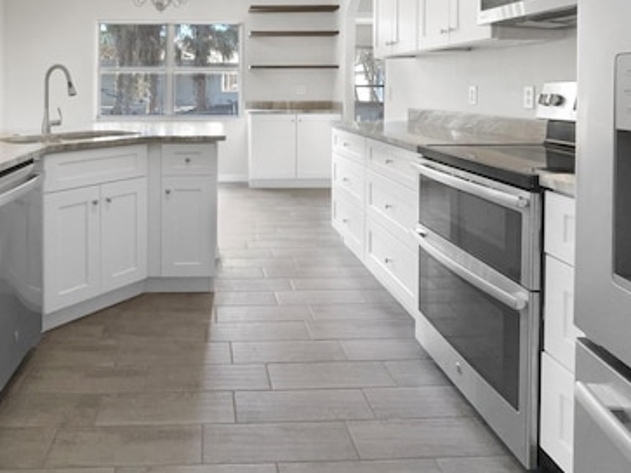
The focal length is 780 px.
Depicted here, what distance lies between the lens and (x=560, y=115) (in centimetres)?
300

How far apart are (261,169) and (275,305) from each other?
5.30 meters

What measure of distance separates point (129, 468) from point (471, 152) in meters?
1.50

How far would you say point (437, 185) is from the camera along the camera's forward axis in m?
2.88

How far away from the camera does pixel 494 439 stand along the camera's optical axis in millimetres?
2463

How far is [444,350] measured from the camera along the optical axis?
290 cm

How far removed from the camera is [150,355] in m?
3.22

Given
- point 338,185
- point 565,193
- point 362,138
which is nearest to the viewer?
point 565,193

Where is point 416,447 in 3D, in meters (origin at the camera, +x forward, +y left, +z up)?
(2.40, -0.30, -0.63)

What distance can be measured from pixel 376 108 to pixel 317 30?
1441 millimetres

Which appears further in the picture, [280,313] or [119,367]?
[280,313]

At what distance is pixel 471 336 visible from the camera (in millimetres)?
2581

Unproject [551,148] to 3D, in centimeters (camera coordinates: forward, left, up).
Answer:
(306, -94, 35)

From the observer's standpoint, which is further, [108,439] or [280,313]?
[280,313]

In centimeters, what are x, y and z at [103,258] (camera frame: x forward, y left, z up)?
(380, 103, -10)

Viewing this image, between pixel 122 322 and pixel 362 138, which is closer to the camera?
pixel 122 322

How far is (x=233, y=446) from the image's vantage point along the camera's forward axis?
240cm

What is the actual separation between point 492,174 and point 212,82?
7.93m

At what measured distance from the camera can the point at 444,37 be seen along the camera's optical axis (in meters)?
4.05

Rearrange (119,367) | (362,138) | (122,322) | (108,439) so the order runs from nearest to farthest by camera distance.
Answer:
(108,439)
(119,367)
(122,322)
(362,138)

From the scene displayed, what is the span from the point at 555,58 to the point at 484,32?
34 cm

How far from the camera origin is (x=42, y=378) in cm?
296

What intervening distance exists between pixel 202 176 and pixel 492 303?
2.20 meters
